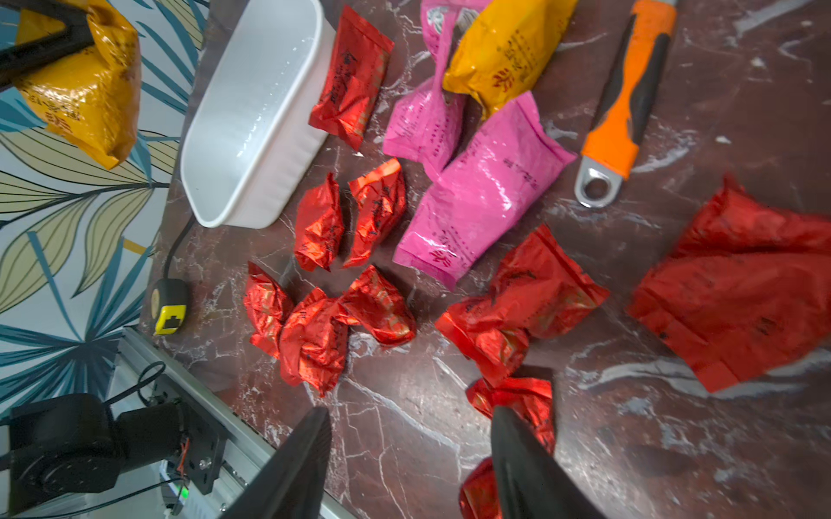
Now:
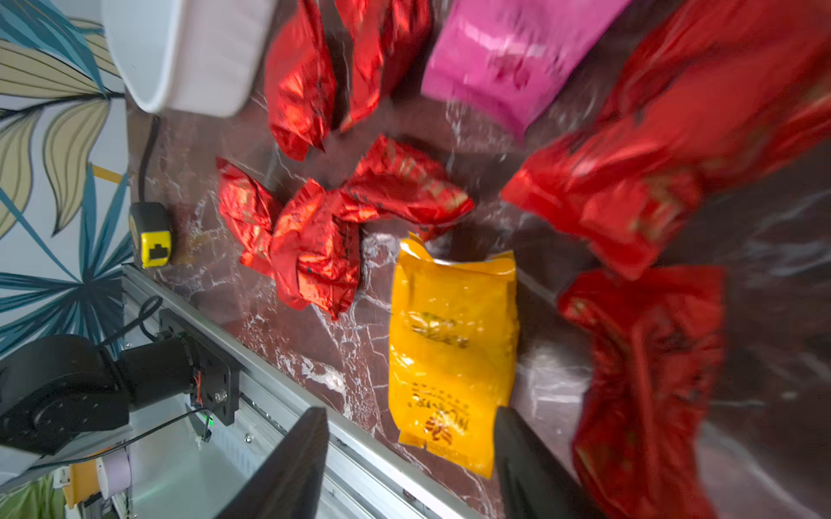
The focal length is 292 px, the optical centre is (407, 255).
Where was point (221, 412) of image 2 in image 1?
[201, 480]
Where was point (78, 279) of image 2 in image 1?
[81, 338]
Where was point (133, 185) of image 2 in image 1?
[158, 261]
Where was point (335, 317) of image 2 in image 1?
[322, 394]
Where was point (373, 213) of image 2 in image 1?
[356, 321]
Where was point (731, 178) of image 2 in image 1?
[542, 334]
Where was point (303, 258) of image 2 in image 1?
[305, 347]
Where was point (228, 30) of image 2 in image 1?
[274, 183]
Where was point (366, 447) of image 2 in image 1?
[333, 513]
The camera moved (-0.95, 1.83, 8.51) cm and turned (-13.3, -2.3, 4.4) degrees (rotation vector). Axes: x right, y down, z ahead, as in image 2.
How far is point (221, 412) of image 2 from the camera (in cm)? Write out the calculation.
Match in image 1: (201, 480)
Lens distortion: small, but non-square pixels can throw off triangulation
Estimated depth ≈ 32.1 cm
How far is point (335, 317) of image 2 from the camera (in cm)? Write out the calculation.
Match in image 1: (322, 394)
Lens distortion: small, but non-square pixels can throw off triangulation
Estimated depth ≈ 19.0 cm
